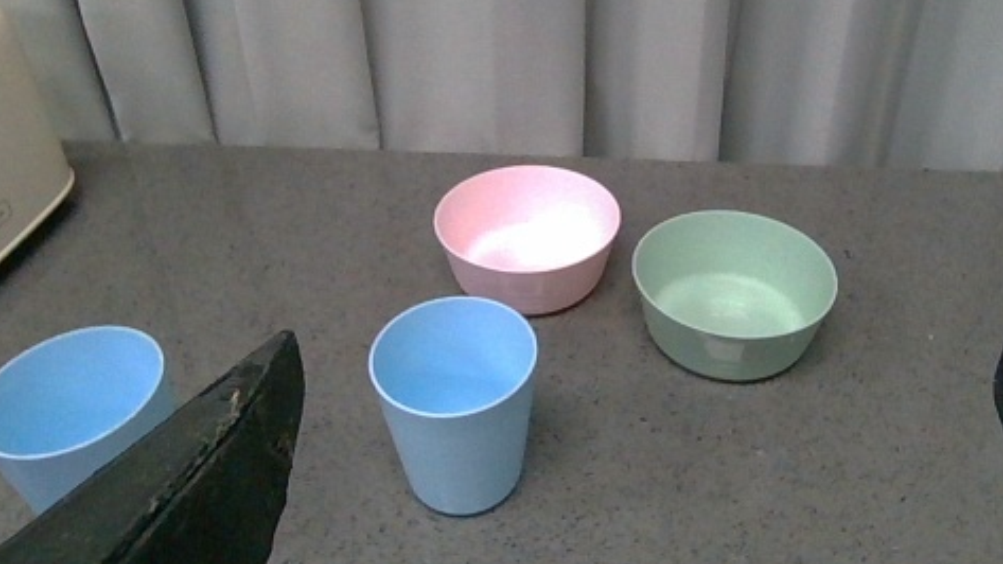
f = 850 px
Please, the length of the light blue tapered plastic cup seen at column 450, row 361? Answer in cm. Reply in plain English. 10.0 cm.
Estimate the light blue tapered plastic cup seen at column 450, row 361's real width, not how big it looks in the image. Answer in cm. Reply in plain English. Around 6.5 cm, I'd say.
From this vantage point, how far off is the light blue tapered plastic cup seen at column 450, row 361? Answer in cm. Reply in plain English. Depth: 42.9 cm.
